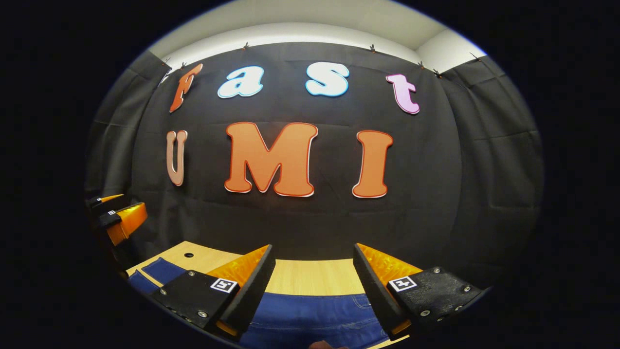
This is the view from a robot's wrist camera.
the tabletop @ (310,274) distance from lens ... 0.555 metres
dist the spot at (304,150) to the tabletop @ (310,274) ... 0.600 metres
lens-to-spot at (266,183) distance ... 0.577 metres
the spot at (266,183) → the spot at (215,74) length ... 0.733 metres
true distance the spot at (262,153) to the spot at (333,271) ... 0.659 metres
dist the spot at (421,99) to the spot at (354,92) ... 0.474 metres
